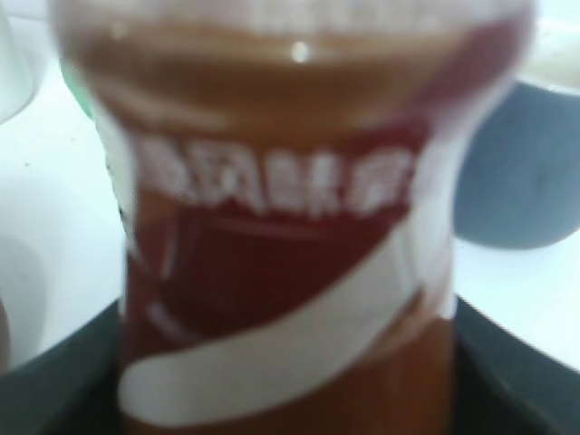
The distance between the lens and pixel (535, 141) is 17 cm.
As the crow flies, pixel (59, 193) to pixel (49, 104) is 9 cm.
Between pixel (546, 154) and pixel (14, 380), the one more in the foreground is pixel (14, 380).
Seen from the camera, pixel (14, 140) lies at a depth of 24 cm.
